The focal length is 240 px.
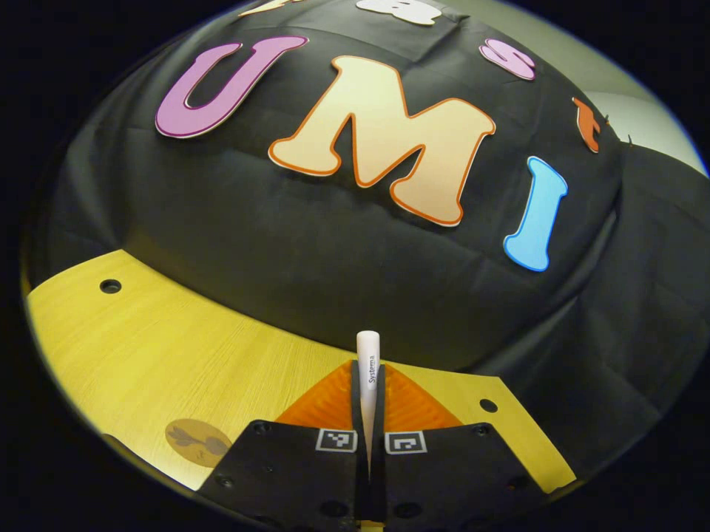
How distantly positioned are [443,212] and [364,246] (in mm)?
157

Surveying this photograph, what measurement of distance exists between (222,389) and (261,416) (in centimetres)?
6.9

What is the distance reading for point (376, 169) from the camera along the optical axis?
0.358 m

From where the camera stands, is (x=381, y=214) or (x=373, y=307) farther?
(x=373, y=307)

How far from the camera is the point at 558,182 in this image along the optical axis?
37.3 centimetres

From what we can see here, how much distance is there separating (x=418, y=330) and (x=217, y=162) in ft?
1.747

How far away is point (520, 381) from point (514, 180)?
687 mm

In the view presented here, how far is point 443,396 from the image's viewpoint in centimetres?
40.5

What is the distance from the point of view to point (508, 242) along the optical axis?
1.344ft

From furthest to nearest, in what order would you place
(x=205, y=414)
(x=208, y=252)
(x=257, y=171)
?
(x=208, y=252)
(x=257, y=171)
(x=205, y=414)

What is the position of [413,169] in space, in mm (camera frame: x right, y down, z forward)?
(95, -187, 362)

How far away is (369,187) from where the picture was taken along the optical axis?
1.215 ft

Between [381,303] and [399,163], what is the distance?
0.291 metres

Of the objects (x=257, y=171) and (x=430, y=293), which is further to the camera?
(x=430, y=293)

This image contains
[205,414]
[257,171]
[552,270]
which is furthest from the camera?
[552,270]

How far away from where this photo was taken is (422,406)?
0.088 metres

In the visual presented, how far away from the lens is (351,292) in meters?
0.435

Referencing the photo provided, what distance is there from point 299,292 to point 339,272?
0.291 ft

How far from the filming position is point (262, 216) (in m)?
0.373

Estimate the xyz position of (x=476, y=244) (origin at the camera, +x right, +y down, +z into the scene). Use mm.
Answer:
(234, -48, 413)

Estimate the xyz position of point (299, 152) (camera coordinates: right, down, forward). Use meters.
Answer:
(-0.092, -0.205, 0.331)

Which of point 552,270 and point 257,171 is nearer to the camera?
point 257,171

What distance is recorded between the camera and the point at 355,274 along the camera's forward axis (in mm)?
423
